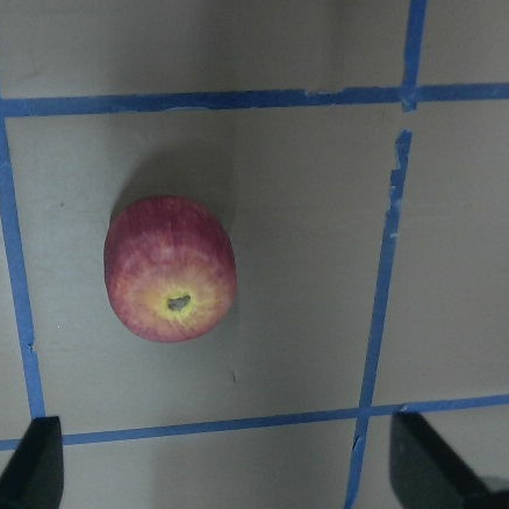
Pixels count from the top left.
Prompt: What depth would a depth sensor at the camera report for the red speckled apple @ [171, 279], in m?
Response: around 0.26 m

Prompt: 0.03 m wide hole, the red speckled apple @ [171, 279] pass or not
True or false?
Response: false

